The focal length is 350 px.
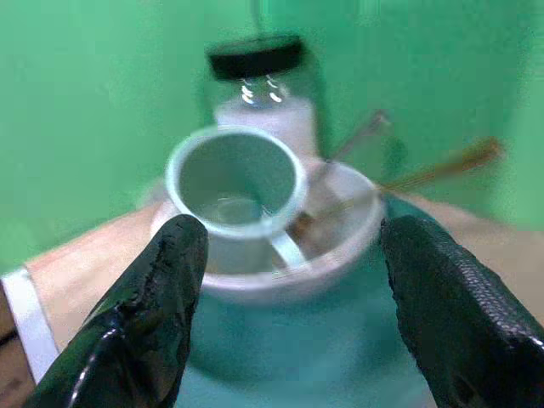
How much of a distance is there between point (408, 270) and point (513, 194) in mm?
244

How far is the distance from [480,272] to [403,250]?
21 mm

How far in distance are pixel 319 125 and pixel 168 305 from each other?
0.344m

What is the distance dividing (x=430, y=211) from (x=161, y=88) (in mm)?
291

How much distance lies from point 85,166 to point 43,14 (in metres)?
0.134

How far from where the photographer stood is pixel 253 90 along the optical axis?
323 mm

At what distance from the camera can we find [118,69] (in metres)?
0.332

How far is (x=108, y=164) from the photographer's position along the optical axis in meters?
0.354

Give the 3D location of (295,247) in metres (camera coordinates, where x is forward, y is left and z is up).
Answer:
(0.193, -0.013, -0.026)

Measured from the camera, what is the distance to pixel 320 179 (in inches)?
10.97

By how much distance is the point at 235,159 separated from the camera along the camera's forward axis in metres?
0.232

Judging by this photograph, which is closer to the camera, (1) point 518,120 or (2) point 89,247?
(1) point 518,120

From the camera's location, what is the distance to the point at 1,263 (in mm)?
336

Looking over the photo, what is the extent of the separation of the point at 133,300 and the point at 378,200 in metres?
0.189

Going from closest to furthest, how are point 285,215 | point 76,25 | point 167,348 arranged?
point 167,348
point 285,215
point 76,25

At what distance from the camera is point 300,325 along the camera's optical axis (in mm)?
221

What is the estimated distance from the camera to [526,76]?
233mm

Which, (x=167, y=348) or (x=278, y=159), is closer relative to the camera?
(x=167, y=348)

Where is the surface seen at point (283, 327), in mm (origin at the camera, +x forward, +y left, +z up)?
(223, -7, -82)

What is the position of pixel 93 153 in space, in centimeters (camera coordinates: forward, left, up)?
(34.3, 18.0, 4.7)

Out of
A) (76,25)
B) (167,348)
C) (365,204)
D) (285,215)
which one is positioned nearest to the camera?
(167,348)

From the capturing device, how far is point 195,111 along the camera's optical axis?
1.254ft

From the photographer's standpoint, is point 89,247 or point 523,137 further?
point 89,247
